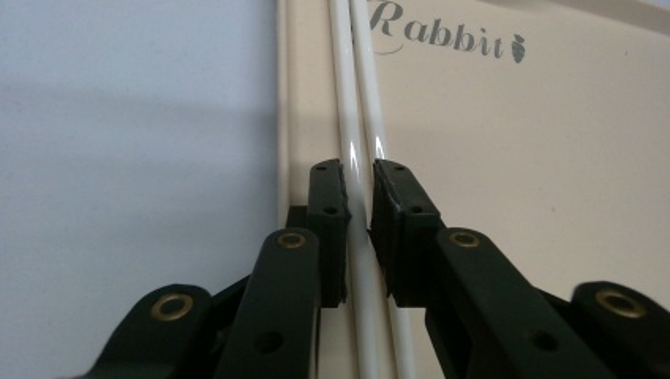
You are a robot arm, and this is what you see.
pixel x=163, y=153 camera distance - 0.105 m
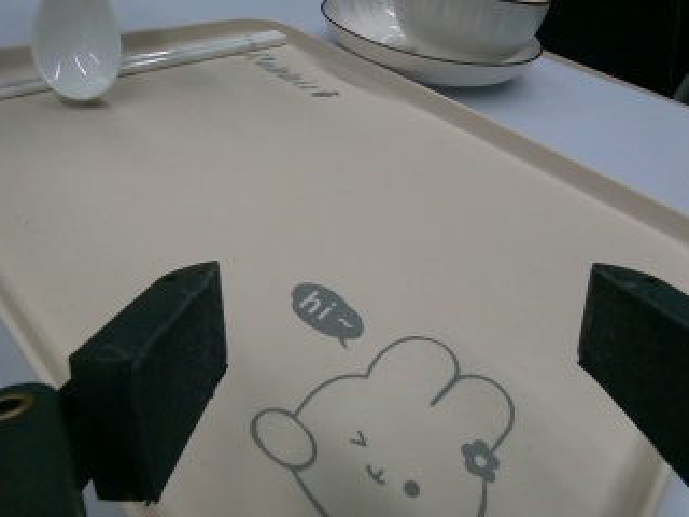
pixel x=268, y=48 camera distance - 0.369 m
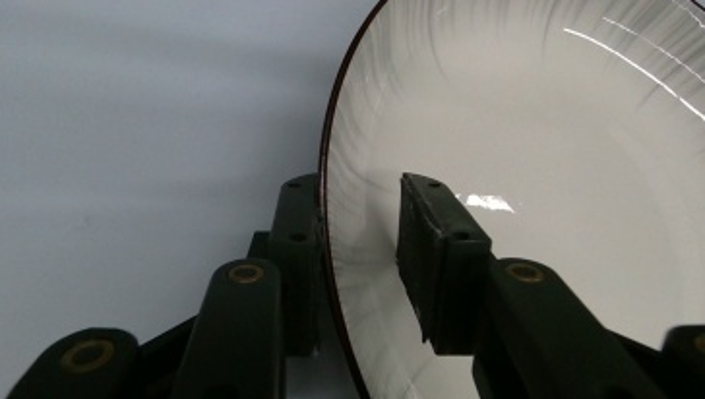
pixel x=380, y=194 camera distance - 0.113 m
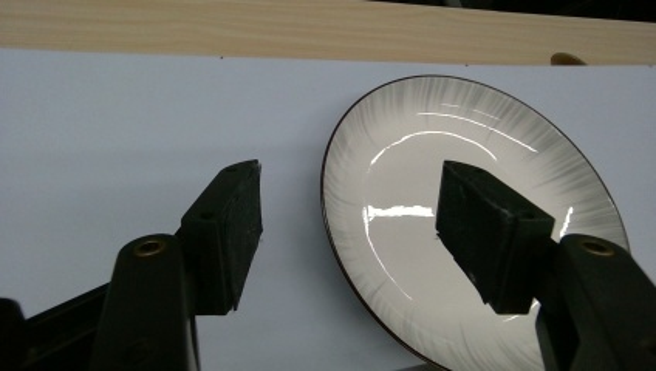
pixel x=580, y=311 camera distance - 0.059 m
